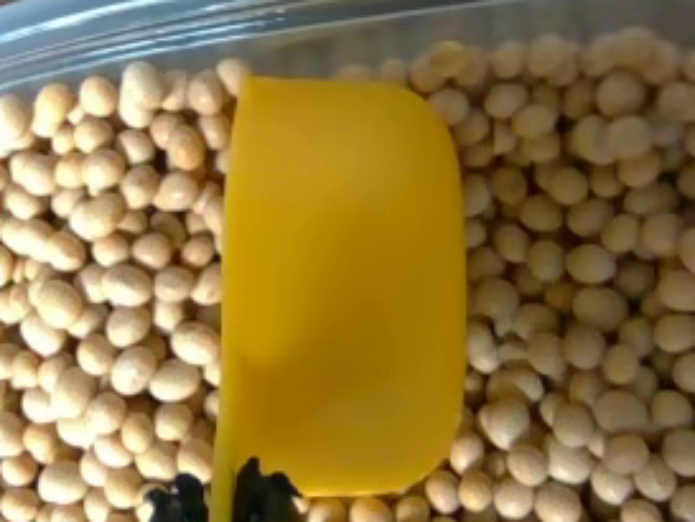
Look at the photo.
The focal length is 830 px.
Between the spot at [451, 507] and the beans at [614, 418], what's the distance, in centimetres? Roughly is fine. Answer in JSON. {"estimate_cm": 3}
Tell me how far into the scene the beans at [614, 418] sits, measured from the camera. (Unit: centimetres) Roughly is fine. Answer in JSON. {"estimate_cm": 13}
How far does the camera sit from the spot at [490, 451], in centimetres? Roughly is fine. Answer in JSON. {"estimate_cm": 13}
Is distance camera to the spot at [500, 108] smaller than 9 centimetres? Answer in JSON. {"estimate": false}
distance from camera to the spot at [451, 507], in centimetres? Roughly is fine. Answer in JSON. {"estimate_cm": 13}
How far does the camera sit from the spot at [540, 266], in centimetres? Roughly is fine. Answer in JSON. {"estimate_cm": 13}
